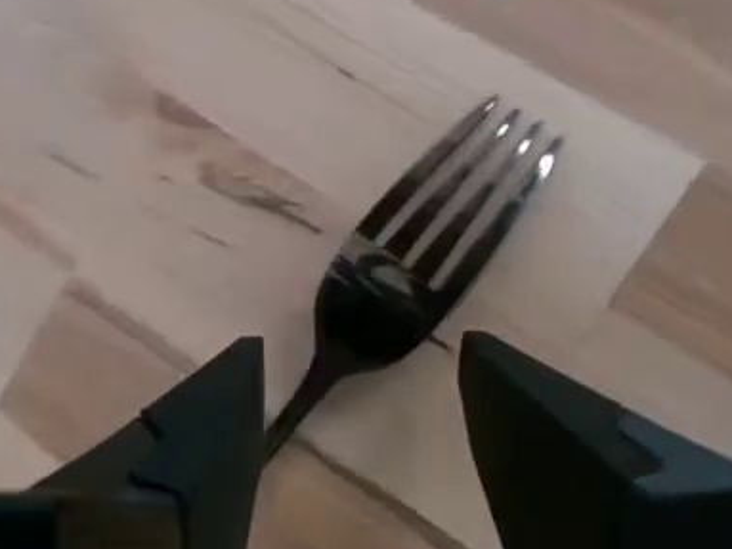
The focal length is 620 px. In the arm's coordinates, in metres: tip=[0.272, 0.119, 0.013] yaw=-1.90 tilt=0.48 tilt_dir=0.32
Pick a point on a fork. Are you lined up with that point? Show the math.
Fork: pixel (432, 236)
Spot straight below the gripper: (386, 346)
Error right in the picture ~ 0.009 m
Error up in the picture ~ 0.023 m
Picture right, in the arm's axes = (cos(yaw), sin(yaw)) = (cos(-1.90), sin(-1.90)) = (-0.323, -0.946)
Picture up, in the arm's axes = (-sin(yaw), cos(yaw)) = (0.946, -0.323)
Move = error right * picture right + error up * picture up = 0.009 * (-0.323, -0.946) + 0.023 * (0.946, -0.323) = (0.019, -0.016) m
New position = tip + move = (0.272, 0.119) + (0.019, -0.016) = (0.291, 0.103) m
Length of the move = sqrt(0.019**2 + (-0.016)**2) = 0.025 m
Lined up (within 0.02 m)? 0.025 >= 0.02, so no
